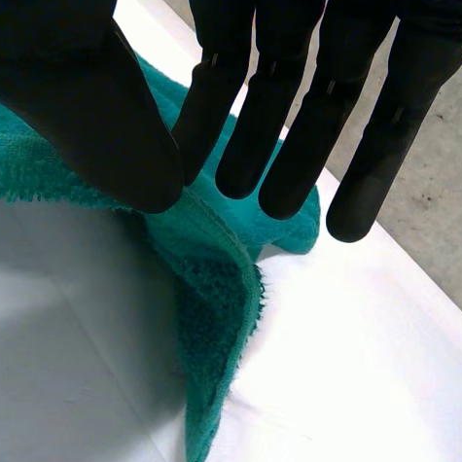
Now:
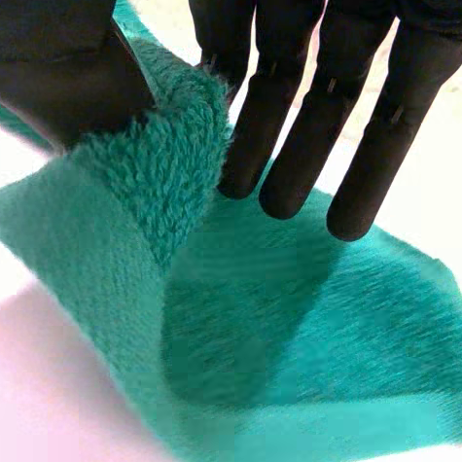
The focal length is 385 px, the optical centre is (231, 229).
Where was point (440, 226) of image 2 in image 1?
[412, 321]
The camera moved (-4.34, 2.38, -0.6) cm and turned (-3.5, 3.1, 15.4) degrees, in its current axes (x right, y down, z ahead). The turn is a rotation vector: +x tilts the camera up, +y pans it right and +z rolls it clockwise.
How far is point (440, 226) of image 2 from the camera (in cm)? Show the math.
Same point in image 1: (412, 321)
Lens distortion: small
With the camera's turn undone = (412, 321) rotated by (3.5, -3.1, -15.4) degrees = (400, 248)
Shift in x = 400 - 440 = -40 px
Pixels from centre = 400 - 231 = 169 px
Depth = (focal length × move right - pixels from centre × move ahead) / shift = (385 × (-4.34) - 169 × (-0.6)) / (-40) = (-1670.9 - (-101.4)) / (-40) = -1569.5 / (-40) = 39.2 cm
